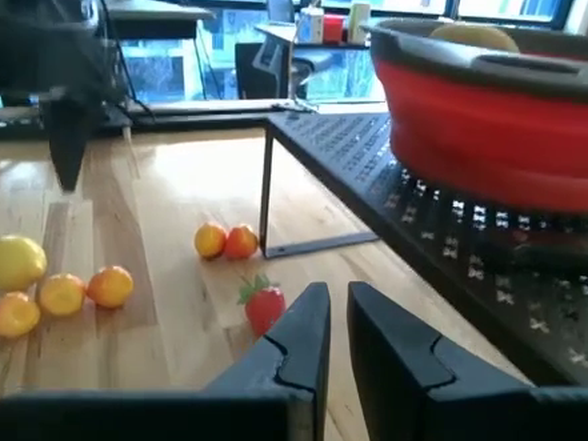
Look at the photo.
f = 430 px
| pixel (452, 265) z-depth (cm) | 17.6 |
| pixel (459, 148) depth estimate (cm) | 20.8 |
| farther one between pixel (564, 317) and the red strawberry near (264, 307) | red strawberry near (264, 307) |
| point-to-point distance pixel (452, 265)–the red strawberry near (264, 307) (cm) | 17.3 |
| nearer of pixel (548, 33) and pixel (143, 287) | pixel (548, 33) |
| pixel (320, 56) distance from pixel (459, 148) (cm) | 333.5 |
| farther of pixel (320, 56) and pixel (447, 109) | pixel (320, 56) |
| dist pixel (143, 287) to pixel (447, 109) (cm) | 28.1 |
